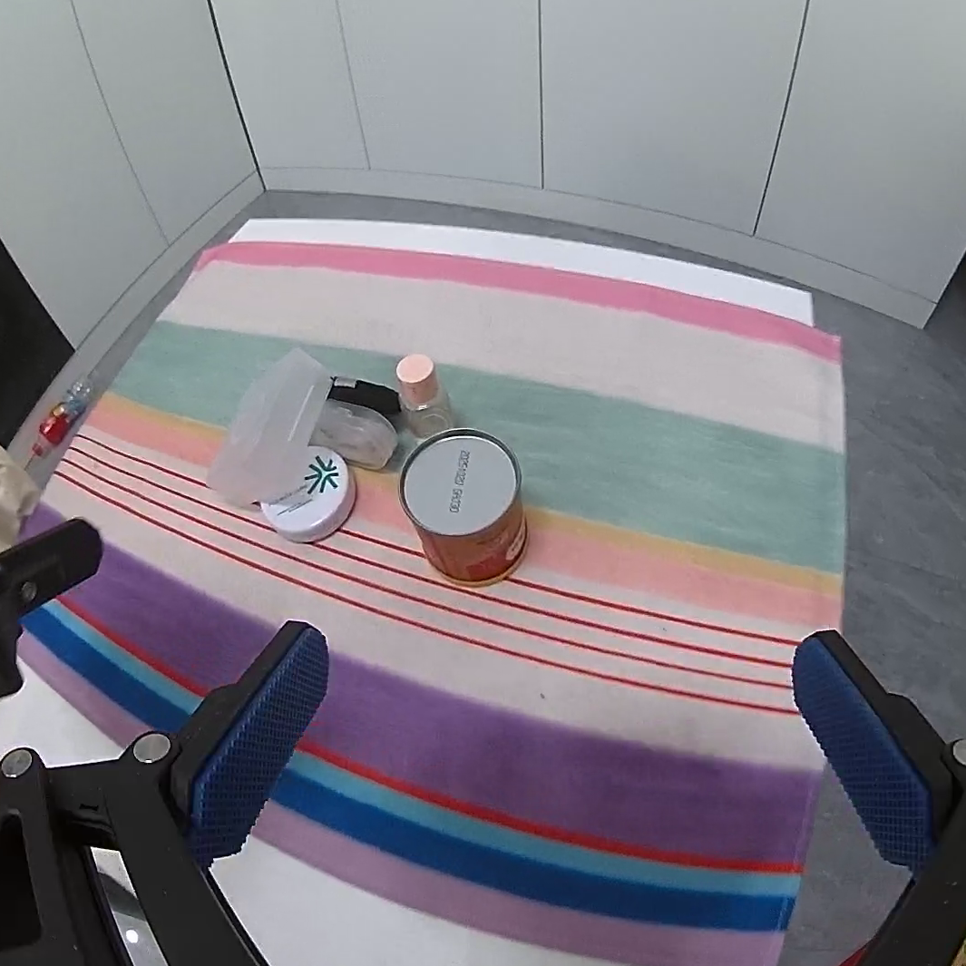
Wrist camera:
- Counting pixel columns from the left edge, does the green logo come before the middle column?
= yes
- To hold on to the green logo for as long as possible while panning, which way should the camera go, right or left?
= left
